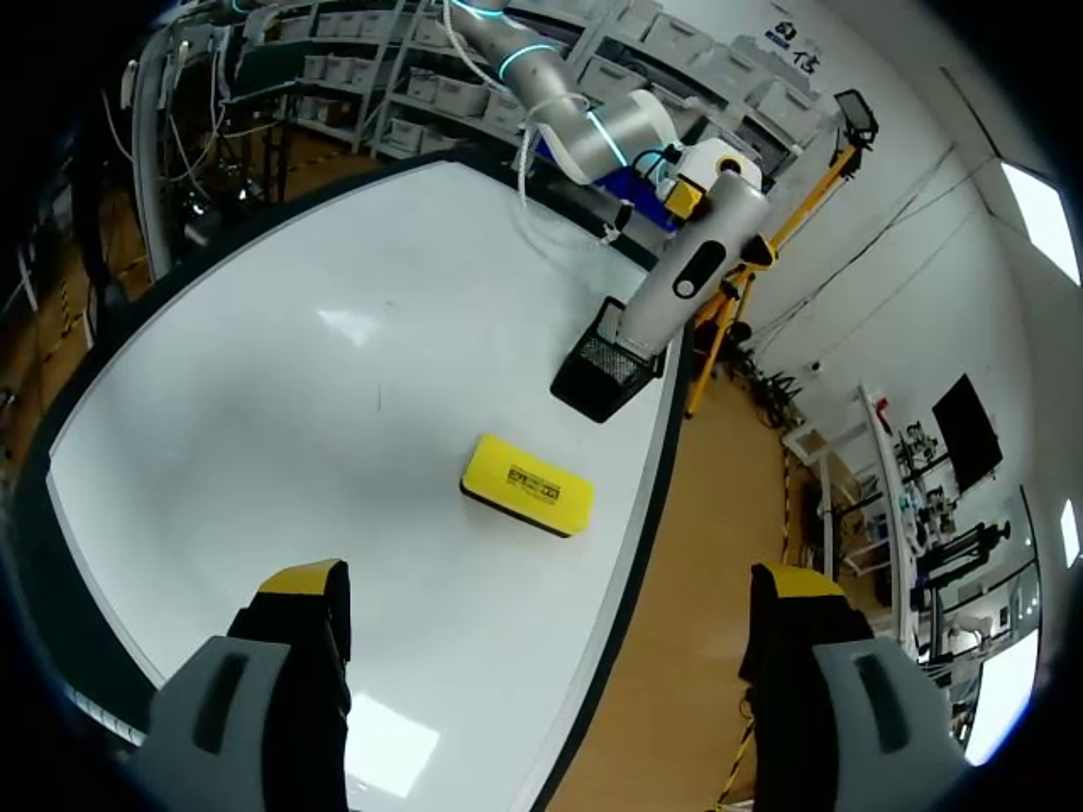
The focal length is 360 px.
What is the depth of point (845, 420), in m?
2.273
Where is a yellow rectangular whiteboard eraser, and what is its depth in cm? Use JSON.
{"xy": [528, 489], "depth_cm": 28.2}
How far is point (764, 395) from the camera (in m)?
2.271
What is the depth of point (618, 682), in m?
0.947
